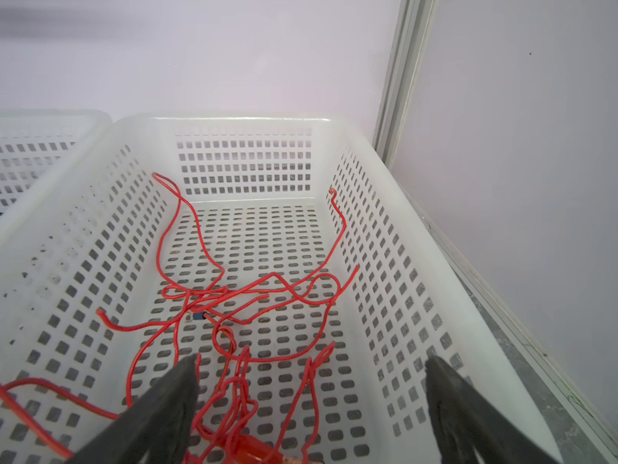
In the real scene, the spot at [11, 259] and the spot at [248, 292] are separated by 15.7 cm, point to point.
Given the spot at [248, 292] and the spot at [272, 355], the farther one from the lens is the spot at [248, 292].
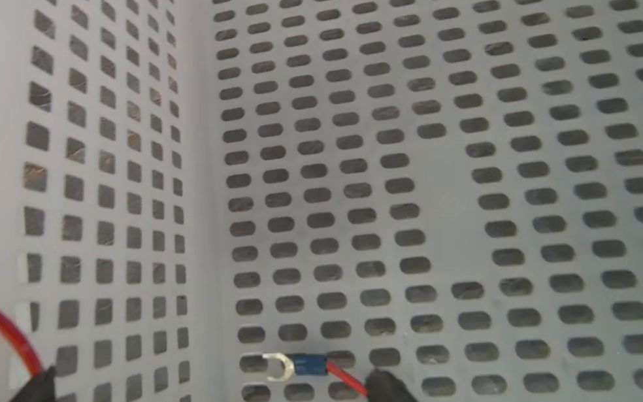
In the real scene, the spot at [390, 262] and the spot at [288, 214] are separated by 4.3 cm, point to point.
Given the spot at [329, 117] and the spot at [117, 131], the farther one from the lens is the spot at [329, 117].
